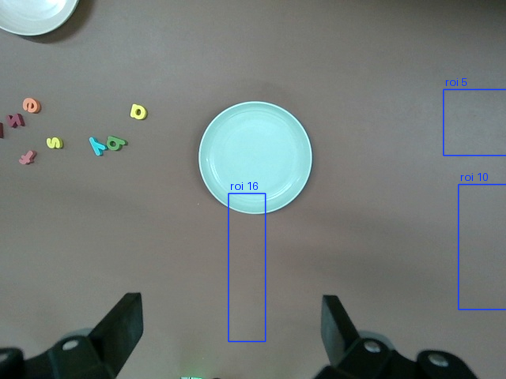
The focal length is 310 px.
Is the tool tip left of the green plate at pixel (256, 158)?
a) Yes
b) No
a)
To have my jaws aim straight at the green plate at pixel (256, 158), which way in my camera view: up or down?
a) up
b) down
a)
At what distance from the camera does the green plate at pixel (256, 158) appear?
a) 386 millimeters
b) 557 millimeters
b)
